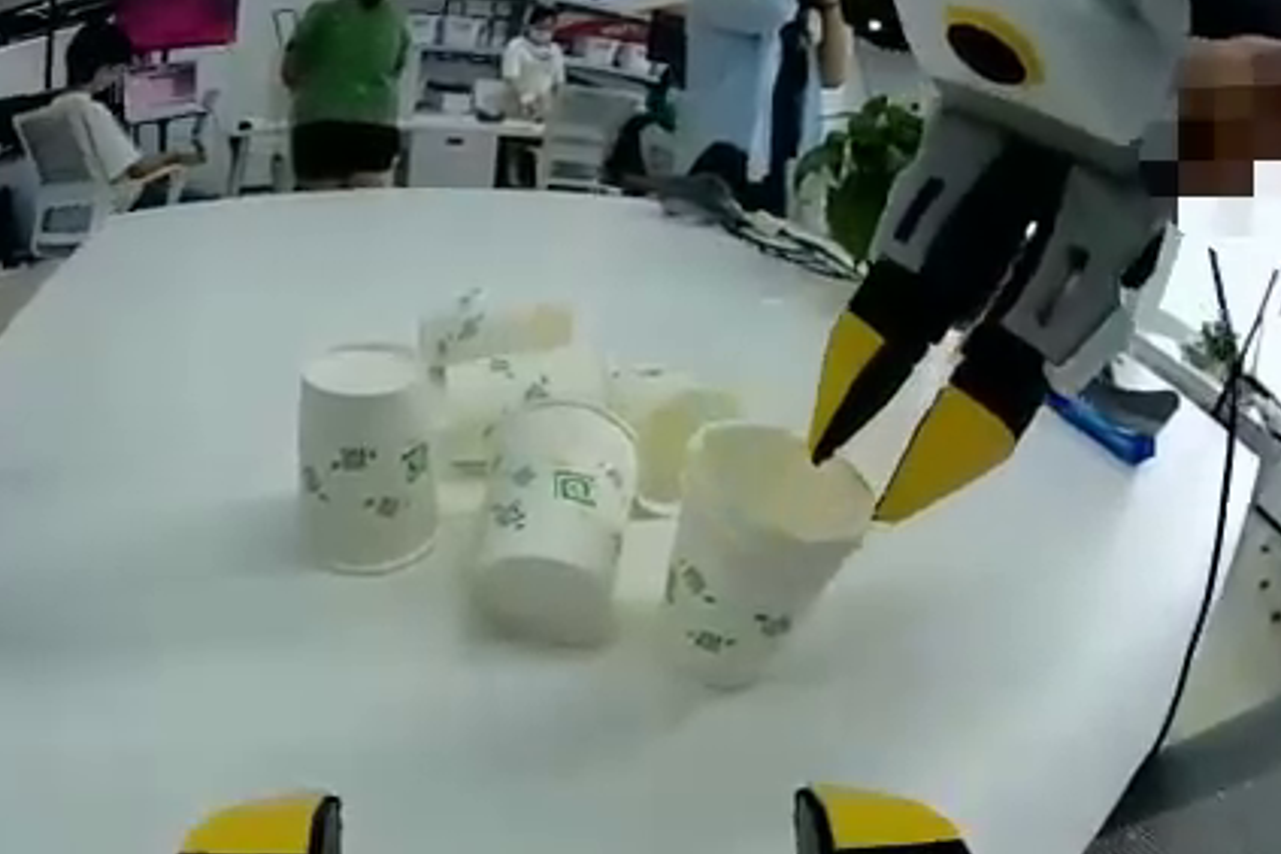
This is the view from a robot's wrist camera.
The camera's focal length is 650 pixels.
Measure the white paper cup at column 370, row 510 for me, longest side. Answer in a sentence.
Measured end to end, the white paper cup at column 370, row 510 is approximately 98 millimetres.
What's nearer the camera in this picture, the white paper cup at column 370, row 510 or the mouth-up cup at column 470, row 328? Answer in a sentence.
Looking at the white paper cup at column 370, row 510 and the mouth-up cup at column 470, row 328, what sits nearer the lens is the white paper cup.
